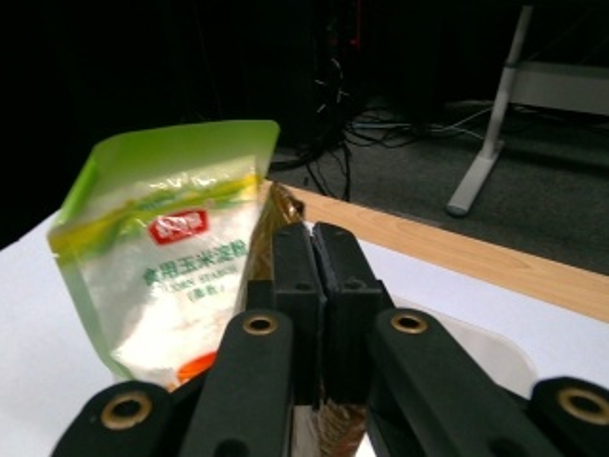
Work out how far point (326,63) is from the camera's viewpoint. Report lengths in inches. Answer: About 66.3 in.
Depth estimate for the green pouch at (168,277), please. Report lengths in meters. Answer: That's 0.263 m.
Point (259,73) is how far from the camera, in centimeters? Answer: Approximately 160.3 cm.
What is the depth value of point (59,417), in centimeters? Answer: Close to 30.7 cm.
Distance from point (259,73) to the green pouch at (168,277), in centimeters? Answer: Best guess: 148.6 cm.
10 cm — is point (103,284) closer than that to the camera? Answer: no
